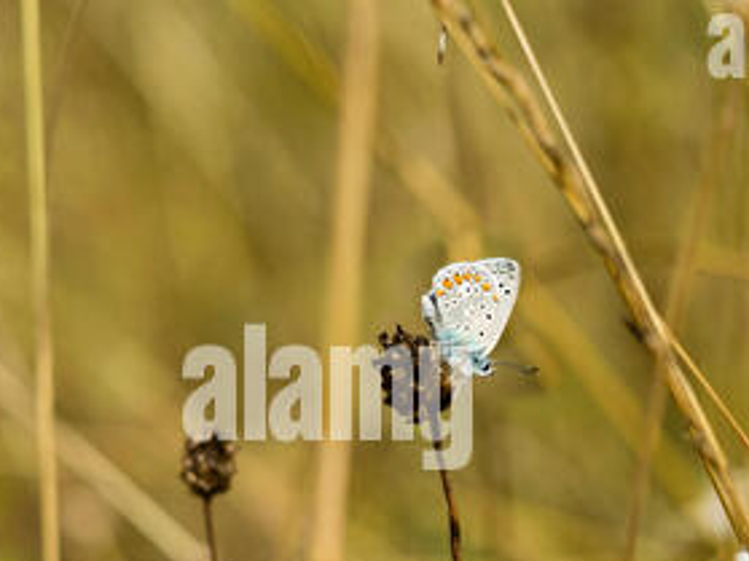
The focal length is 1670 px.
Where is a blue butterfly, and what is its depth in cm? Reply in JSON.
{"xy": [471, 312], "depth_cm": 23.0}
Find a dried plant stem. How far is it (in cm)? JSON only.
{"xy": [645, 463], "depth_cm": 21.5}
